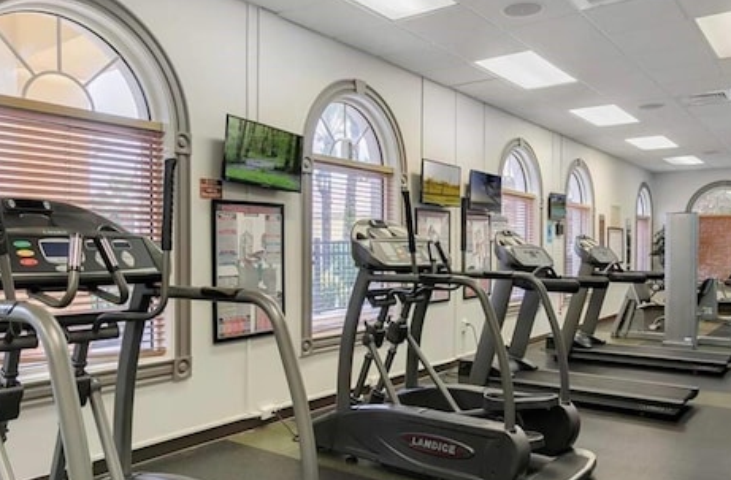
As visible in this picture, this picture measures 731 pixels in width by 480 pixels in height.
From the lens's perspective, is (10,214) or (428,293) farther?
(428,293)

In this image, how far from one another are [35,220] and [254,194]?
94.1 inches

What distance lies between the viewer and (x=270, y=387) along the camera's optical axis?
4.60 metres

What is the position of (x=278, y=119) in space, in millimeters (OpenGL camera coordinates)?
(-644, 893, -4698)

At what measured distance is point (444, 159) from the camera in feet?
21.4

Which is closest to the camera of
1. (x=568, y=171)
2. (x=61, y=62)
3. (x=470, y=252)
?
(x=61, y=62)

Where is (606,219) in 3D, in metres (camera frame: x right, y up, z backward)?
(4.30, 0.37, -10.83)

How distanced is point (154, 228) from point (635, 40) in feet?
13.4

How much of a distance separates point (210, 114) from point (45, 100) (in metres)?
0.99

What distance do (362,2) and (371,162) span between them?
1.64m

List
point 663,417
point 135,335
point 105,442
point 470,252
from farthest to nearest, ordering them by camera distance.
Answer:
point 470,252 → point 663,417 → point 135,335 → point 105,442

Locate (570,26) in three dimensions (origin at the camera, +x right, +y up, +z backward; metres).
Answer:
(1.60, 1.67, -4.84)

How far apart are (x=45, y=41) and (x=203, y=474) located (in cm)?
264

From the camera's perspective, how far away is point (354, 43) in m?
5.33

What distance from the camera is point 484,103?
7.27 metres

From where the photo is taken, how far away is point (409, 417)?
356 cm

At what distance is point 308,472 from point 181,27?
321 centimetres

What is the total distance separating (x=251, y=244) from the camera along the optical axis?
4.44m

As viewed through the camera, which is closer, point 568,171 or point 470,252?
point 470,252

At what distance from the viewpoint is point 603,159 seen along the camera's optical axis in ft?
35.4

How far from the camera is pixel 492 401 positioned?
389 centimetres

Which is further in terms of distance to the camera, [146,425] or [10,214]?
[146,425]

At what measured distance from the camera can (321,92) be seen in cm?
506
